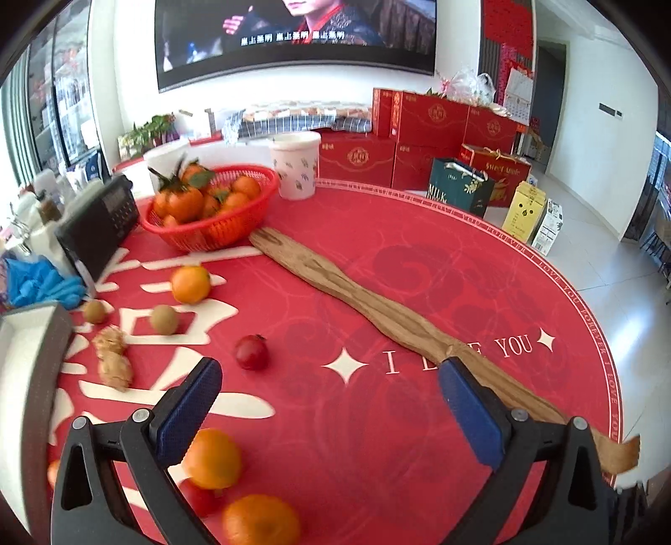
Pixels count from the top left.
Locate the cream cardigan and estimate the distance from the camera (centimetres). No cream cardigan in this image
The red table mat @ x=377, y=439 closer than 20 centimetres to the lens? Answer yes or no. Yes
